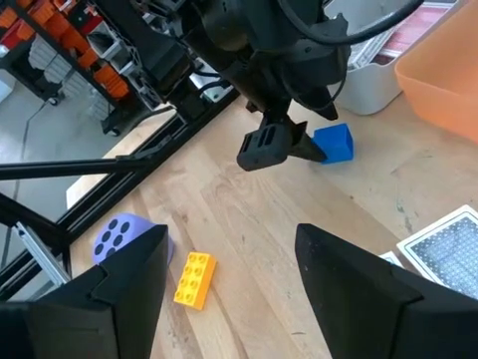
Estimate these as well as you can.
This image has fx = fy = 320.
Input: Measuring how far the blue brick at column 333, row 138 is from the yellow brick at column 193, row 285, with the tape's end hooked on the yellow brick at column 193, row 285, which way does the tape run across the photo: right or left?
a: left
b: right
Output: b
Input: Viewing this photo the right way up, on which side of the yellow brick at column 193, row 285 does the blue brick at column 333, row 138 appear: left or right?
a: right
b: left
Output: a
